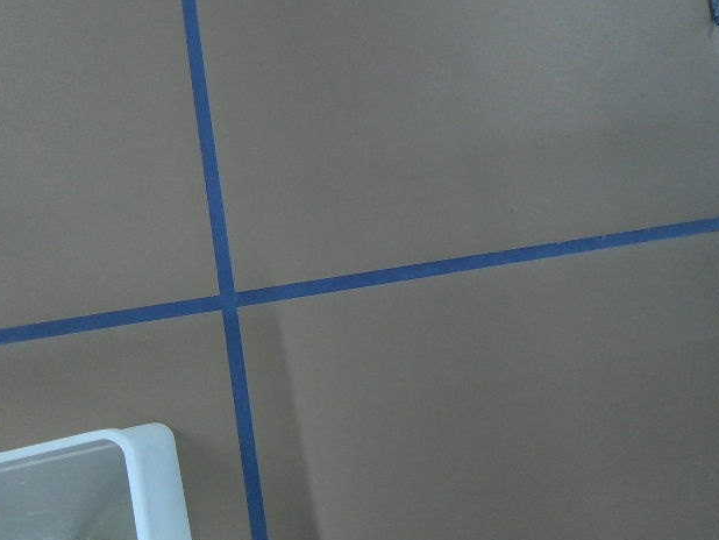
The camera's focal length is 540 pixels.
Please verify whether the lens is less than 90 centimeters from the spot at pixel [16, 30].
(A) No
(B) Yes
B
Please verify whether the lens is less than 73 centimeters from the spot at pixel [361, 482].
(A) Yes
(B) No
A
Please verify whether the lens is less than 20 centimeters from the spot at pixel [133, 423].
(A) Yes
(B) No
B
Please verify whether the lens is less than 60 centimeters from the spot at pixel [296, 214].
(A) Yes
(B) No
A
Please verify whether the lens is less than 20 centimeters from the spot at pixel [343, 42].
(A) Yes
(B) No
B
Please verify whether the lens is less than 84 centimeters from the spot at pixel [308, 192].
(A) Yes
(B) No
A
